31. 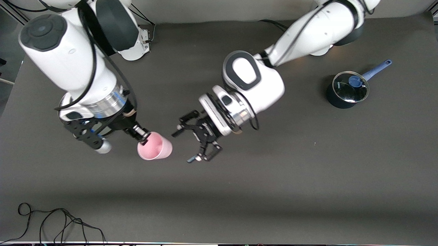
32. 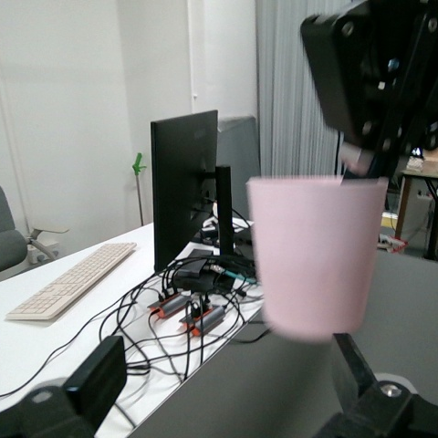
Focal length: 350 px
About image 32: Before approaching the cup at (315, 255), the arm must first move 0.048 m right and 0.038 m up.
